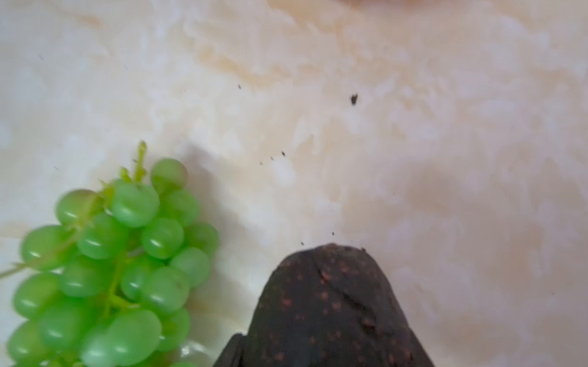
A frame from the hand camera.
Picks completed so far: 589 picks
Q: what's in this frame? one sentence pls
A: A bunch of green grapes and a dark, rounded, reddish-speckled object on a pale marbled surface with a few dark crumbs.
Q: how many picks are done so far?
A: 589 picks have been completed so far.
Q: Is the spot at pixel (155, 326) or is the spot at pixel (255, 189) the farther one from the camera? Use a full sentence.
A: Between the spot at pixel (155, 326) and the spot at pixel (255, 189), the greater distance from the camera belongs to the spot at pixel (255, 189).
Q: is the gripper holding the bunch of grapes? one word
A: No
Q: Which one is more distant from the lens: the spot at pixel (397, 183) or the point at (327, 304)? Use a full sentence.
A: Between the spot at pixel (397, 183) and the point at (327, 304), the more distant from the lens is the spot at pixel (397, 183).
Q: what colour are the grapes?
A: Light green
